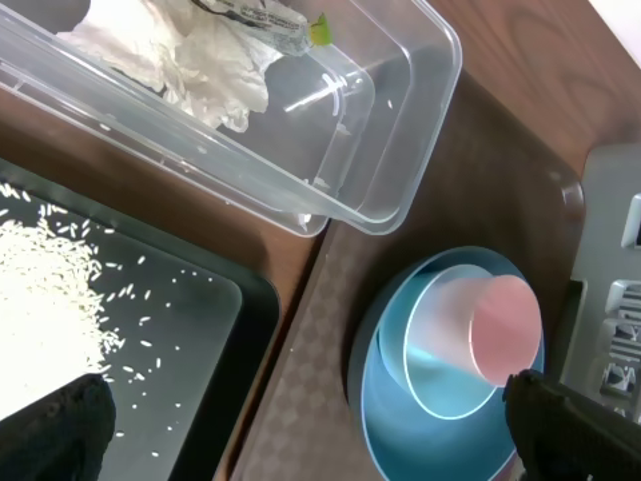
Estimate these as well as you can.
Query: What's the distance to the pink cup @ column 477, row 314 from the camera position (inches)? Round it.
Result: 11 in from the camera.
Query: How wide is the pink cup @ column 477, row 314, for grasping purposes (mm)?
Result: About 89 mm.
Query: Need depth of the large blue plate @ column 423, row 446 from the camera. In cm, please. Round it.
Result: Roughly 38 cm.
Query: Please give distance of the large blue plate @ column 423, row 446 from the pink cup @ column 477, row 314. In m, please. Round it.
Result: The distance is about 0.16 m.
